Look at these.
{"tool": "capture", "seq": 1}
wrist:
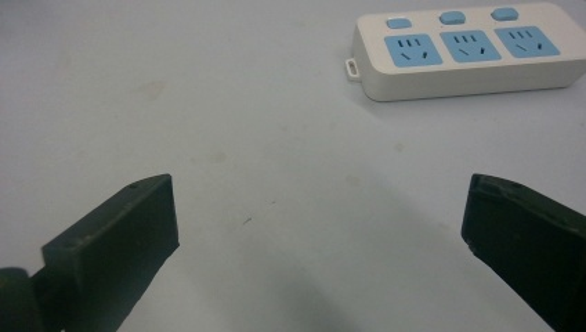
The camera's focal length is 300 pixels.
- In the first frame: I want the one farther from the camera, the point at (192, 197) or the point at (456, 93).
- The more distant is the point at (456, 93).
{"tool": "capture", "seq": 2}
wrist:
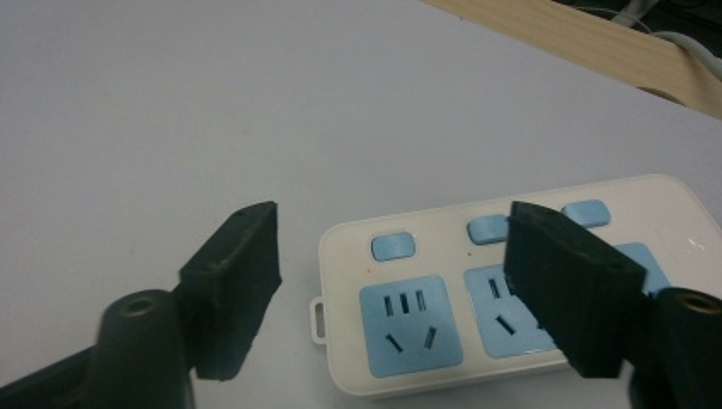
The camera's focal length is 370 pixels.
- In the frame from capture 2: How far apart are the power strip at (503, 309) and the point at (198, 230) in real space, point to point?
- Roughly 6.2 inches.
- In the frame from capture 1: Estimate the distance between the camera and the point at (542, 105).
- Around 8.8 inches.
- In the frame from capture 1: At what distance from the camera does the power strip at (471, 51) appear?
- 8.3 inches or so.
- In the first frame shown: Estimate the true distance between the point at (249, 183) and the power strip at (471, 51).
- Roughly 7.1 inches in a straight line.
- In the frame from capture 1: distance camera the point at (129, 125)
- The camera is 8.6 inches from the point at (129, 125).
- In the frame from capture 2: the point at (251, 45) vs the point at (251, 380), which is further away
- The farther one is the point at (251, 45).
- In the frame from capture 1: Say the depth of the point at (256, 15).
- 11.3 inches or so.
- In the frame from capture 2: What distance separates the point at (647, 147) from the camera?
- Close to 8.3 inches.
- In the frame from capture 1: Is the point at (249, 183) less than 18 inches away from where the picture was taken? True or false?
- True.
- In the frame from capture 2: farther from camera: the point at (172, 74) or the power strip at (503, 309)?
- The point at (172, 74), by depth.
